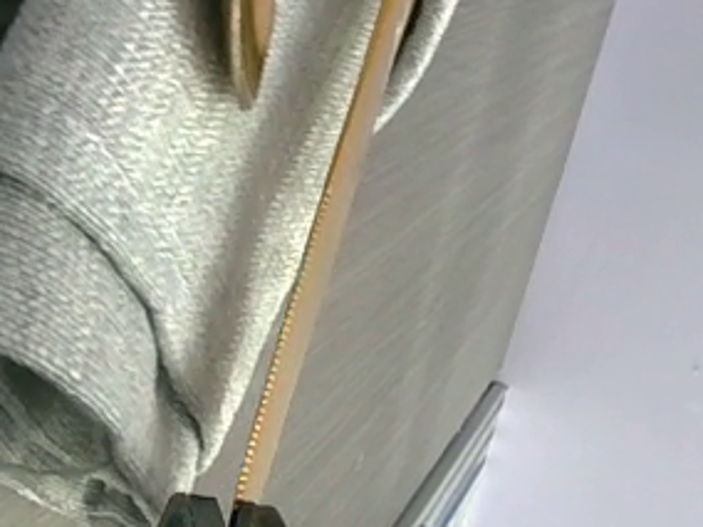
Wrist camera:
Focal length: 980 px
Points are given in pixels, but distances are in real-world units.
<question>Could you work out the distance between pixel column 248, row 236 and pixel column 469, row 149? Roughly is fine. Tell me briefly.</question>
<answer>approx 262 mm</answer>
<question>How far is pixel column 659, row 154 from where the picture was taken? Roughly is fine. Answer in a sentence.</question>
<answer>The depth is 706 mm.</answer>
<question>From the camera's point of view, is pixel column 248, row 236 or pixel column 144, row 221 farther away? Answer in a sentence.</question>
<answer>I think pixel column 248, row 236.</answer>
